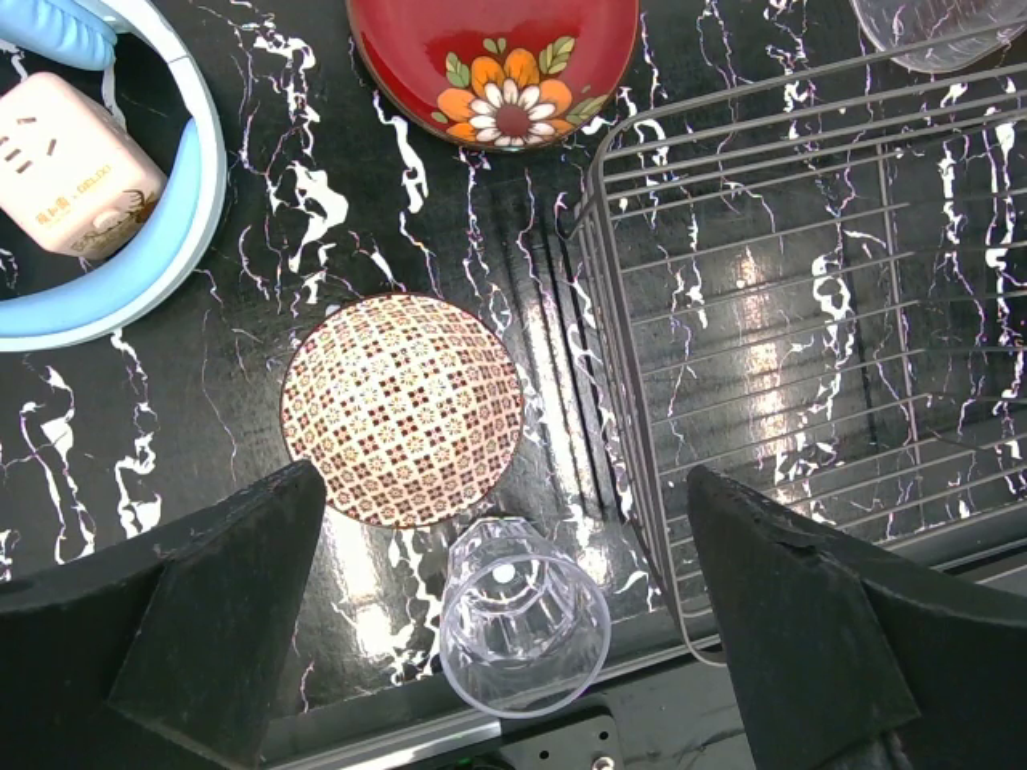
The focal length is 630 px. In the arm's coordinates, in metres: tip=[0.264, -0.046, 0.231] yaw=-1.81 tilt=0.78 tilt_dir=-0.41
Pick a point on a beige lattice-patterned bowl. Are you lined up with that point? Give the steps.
Beige lattice-patterned bowl: pixel (401, 393)
Spot straight below the gripper: (457, 403)
Gap right in the picture: about -0.026 m
Gap up in the picture: about 0.005 m
Picture right, in the arm's axes = (cos(yaw), sin(yaw)) = (cos(-1.81), sin(-1.81)) = (-0.237, -0.972)
Picture up, in the arm's axes = (-sin(yaw), cos(yaw)) = (0.972, -0.237)
Move = gap right * picture right + gap up * picture up = -0.026 * (-0.237, -0.972) + 0.005 * (0.972, -0.237) = (0.011, 0.024) m
New position = tip + move = (0.264, -0.046) + (0.011, 0.024) = (0.275, -0.022) m
Length of the move = sqrt(0.011^2 + 0.024^2) = 0.026 m
Lined up (within 0.02 m)? 0.026 >= 0.02, so no
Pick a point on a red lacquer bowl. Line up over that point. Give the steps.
Red lacquer bowl: pixel (490, 72)
Spot straight below the gripper: (457, 403)
Gap right in the picture: about 0.022 m
Gap up in the picture: about 0.175 m
Picture right, in the arm's axes = (cos(yaw), sin(yaw)) = (cos(-1.81), sin(-1.81)) = (-0.237, -0.972)
Picture up, in the arm's axes = (-sin(yaw), cos(yaw)) = (0.972, -0.237)
Move = gap right * picture right + gap up * picture up = 0.022 * (-0.237, -0.972) + 0.175 * (0.972, -0.237) = (0.165, -0.063) m
New position = tip + move = (0.264, -0.046) + (0.165, -0.063) = (0.429, -0.109) m
Length of the move = sqrt(0.165^2 + (-0.063)^2) = 0.177 m
Lined up before moving (within 0.02 m)? 0.177 >= 0.02, so no
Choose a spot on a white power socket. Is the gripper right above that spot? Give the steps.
White power socket: pixel (81, 185)
Spot straight below the gripper: (457, 403)
Gap right in the picture: about -0.164 m
Gap up in the picture: about 0.094 m
Picture right, in the arm's axes = (cos(yaw), sin(yaw)) = (cos(-1.81), sin(-1.81)) = (-0.237, -0.972)
Picture up, in the arm's axes = (-sin(yaw), cos(yaw)) = (0.972, -0.237)
Move = gap right * picture right + gap up * picture up = -0.164 * (-0.237, -0.972) + 0.094 * (0.972, -0.237) = (0.130, 0.137) m
New position = tip + move = (0.264, -0.046) + (0.130, 0.137) = (0.394, 0.091) m
Length of the move = sqrt(0.130^2 + 0.137^2) = 0.189 m
Lined up (within 0.02 m)? 0.189 >= 0.02, so no
